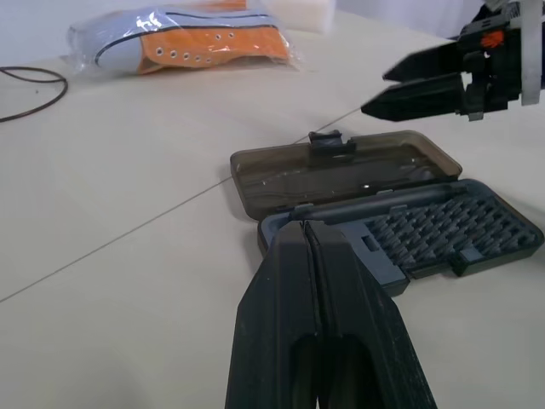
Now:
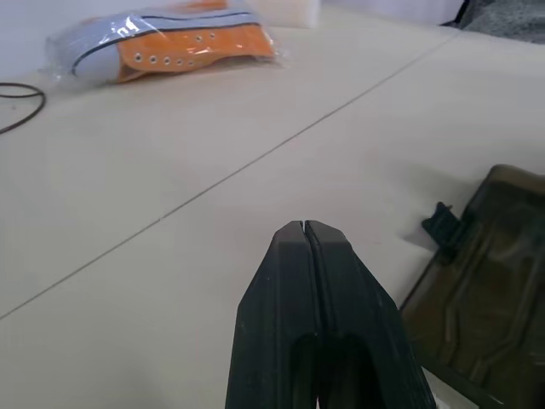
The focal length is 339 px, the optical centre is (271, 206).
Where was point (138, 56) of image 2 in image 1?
[159, 50]
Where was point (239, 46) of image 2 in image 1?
[256, 47]
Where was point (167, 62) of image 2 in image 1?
[186, 58]
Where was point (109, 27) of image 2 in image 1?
[134, 21]
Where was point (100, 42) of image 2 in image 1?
[124, 34]
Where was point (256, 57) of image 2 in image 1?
[271, 58]
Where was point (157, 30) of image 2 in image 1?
[179, 26]
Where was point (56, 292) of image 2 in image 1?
[79, 267]
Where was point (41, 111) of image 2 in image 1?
[63, 97]
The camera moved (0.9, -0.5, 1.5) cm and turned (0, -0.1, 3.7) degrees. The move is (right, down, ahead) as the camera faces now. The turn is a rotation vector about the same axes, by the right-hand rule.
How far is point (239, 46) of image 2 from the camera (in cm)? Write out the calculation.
Same point in image 1: (256, 47)
Lens distortion: small
With the camera's turn undone = (256, 47) rotated by (0, 0.1, -3.7) degrees = (246, 48)
Shift in x = 246 - 239 = 7 px, too small to triangulate
Depth ≈ 44.7 cm
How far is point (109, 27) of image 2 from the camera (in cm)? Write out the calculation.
Same point in image 1: (134, 21)
Lens distortion: small
With the camera's turn undone = (134, 21) rotated by (0, 0.1, -3.7) degrees = (123, 30)
Shift in x = 123 - 109 = 14 px
Pixels from centre = 123 - 271 = -148 px
Depth = (focal length × move right - pixels from centre × move ahead) / shift = (339 × 0.9 - (-148) × 1.5) / 14 = (305.1 - (-222)) / 14 = 527.1 / 14 = 37.6 cm
